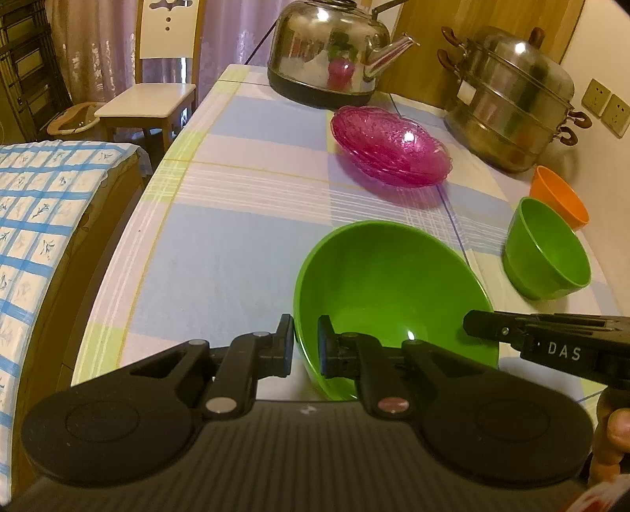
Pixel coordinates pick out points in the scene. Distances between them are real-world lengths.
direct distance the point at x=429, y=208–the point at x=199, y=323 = 327 millimeters
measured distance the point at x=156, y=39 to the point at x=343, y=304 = 1619 millimeters
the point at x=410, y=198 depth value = 388 millimeters
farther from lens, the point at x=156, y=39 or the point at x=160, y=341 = the point at x=156, y=39
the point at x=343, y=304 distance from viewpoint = 221 millimeters
